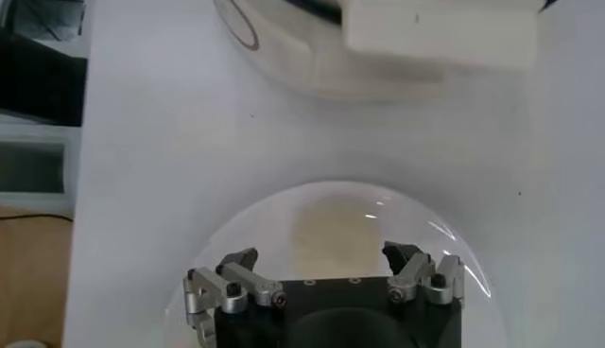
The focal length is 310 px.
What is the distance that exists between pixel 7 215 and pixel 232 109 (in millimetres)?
981

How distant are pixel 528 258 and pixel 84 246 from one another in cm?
42.7

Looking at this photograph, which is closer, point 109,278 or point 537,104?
point 109,278

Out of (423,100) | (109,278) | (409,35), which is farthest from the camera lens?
(423,100)

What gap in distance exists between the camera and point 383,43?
0.132 m

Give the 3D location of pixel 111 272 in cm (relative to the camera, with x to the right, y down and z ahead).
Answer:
(-16.8, 8.0, 26.6)

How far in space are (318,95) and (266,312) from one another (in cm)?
21.1

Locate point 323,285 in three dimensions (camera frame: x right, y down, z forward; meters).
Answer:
(0.009, 0.053, 0.156)

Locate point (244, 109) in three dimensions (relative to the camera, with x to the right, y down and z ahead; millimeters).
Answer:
(-58, -67, 297)

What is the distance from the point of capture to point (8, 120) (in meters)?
0.726

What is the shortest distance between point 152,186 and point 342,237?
17.8 centimetres

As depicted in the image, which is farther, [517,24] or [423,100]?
[423,100]

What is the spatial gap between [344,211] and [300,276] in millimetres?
71

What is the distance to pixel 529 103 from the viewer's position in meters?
0.333

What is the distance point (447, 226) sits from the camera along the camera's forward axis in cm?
30.1

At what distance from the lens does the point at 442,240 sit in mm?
298

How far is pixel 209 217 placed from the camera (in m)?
0.282

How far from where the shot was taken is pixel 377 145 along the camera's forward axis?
0.309 m

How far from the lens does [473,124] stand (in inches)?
12.76

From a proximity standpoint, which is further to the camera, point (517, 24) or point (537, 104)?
point (537, 104)

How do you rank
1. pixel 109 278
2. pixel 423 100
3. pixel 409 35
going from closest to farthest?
1. pixel 409 35
2. pixel 109 278
3. pixel 423 100

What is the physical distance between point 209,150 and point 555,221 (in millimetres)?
364

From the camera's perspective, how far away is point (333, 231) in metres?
0.286
